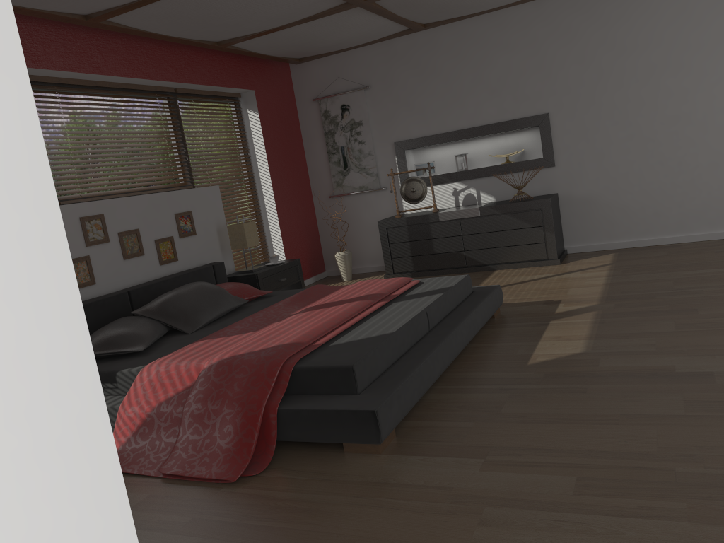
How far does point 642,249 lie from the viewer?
574cm

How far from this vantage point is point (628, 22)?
555 centimetres

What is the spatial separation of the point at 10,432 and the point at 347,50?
21.9 ft

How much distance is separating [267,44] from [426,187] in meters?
2.03

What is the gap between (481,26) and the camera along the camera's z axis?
607 cm

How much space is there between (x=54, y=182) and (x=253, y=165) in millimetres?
2423

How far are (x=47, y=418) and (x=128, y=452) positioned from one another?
112 inches

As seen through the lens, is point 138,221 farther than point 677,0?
No

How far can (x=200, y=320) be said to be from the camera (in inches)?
153

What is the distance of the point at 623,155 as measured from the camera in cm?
578

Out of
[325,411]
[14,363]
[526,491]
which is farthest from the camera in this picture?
[325,411]

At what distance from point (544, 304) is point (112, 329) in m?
2.78

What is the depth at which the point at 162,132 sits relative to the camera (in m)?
5.35

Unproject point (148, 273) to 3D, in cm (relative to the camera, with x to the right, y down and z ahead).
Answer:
(-160, 1, 470)

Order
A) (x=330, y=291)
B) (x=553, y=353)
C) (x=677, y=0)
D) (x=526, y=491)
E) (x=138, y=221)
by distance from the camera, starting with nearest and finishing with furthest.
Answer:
(x=526, y=491), (x=553, y=353), (x=330, y=291), (x=138, y=221), (x=677, y=0)

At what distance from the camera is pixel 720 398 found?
2.41 meters

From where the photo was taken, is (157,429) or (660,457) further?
(157,429)

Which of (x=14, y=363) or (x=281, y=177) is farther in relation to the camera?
(x=281, y=177)

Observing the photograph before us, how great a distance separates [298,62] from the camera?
6.65m

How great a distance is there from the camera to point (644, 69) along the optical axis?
557cm

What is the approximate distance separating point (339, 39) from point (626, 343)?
12.6 feet

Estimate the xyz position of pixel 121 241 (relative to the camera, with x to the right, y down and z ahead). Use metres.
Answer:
(-1.71, -0.21, 4.48)

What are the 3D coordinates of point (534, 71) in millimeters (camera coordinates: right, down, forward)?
(1641, -1903, 5952)
